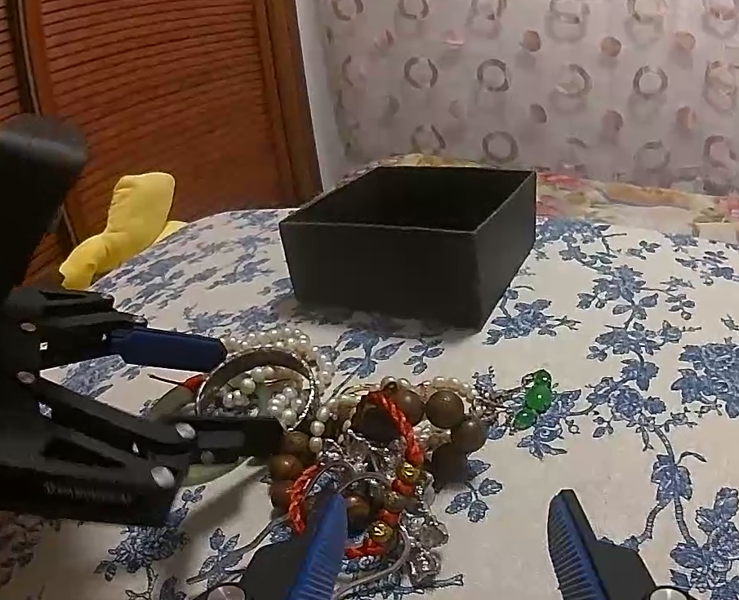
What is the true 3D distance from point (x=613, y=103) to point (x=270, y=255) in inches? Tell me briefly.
Measured in 3D, the distance from point (x=613, y=103) to point (x=270, y=255) is 74.1 in.
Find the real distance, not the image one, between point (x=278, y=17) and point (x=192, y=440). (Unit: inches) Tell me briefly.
Taking depth into account, point (x=278, y=17) and point (x=192, y=440) are 57.5 in apart.
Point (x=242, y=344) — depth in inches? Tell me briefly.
From the viewpoint of this photo, point (x=242, y=344) is 10.9 in away.
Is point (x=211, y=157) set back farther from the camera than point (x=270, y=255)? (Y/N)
Y
